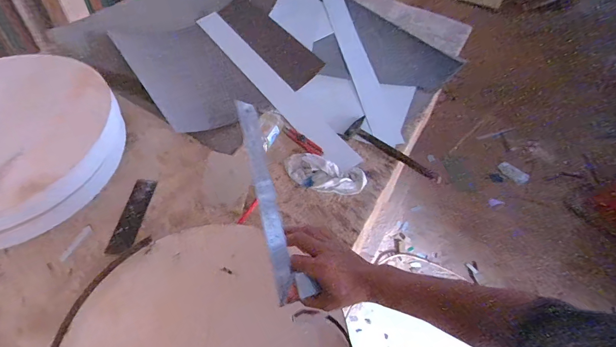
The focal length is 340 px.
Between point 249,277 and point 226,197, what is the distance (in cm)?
22.9

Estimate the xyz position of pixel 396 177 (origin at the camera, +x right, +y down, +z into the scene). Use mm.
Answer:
(410, 18, 1581)

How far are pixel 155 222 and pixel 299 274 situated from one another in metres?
0.47

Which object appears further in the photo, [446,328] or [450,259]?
[450,259]

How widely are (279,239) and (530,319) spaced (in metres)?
0.33

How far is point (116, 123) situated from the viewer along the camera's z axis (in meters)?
0.84

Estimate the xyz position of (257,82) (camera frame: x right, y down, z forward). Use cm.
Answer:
(-16.8, -30.5, 115.2)

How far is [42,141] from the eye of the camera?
0.77 metres

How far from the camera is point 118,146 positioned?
841 mm

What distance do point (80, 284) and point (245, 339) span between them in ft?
1.25

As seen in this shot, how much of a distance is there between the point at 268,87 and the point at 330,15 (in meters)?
0.35

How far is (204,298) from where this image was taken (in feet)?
2.09

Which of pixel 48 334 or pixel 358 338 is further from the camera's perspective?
pixel 358 338

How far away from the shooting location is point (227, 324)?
60.8 cm

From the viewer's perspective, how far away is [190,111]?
961mm

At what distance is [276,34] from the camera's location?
1.18 m

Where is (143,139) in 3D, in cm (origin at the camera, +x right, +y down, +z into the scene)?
(-44.1, -9.1, 92.7)

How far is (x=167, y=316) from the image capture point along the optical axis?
0.62 m

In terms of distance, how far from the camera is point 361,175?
836mm

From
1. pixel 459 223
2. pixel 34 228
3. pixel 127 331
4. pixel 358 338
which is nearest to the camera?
pixel 127 331

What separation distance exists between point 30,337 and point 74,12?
1.41 metres

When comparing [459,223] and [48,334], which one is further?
[459,223]

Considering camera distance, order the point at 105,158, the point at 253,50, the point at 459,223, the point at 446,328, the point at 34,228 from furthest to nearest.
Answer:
the point at 459,223
the point at 253,50
the point at 105,158
the point at 34,228
the point at 446,328
